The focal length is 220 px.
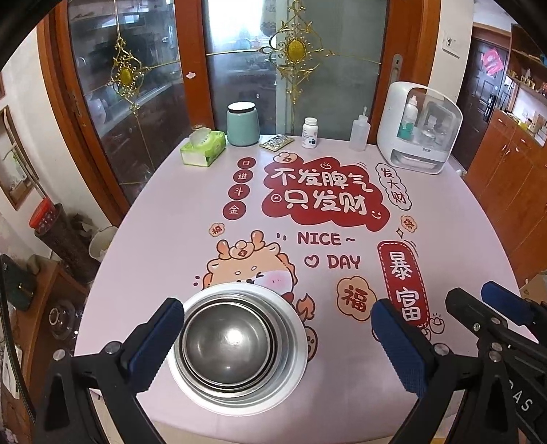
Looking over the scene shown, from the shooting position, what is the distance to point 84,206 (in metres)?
1.10

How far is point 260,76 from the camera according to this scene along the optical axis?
657 mm

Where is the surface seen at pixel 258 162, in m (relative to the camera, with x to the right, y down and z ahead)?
(-0.045, -0.181, 0.660)

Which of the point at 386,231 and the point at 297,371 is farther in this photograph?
the point at 386,231

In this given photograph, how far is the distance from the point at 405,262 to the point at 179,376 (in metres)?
0.49

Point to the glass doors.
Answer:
(131, 100)

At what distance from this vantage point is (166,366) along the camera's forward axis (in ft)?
0.93

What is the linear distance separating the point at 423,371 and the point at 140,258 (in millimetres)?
514

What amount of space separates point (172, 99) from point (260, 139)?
1.365 feet

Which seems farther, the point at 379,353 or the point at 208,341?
the point at 379,353

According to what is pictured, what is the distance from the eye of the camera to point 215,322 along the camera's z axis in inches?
10.33

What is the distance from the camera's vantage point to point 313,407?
0.25 metres

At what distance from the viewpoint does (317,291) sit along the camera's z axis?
1.257 feet

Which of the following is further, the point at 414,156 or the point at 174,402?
the point at 414,156

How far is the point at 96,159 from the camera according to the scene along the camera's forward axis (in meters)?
0.91

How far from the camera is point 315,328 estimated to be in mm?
337

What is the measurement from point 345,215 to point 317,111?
0.46 metres

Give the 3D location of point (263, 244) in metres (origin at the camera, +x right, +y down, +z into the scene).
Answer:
(-0.021, 0.045, 0.456)
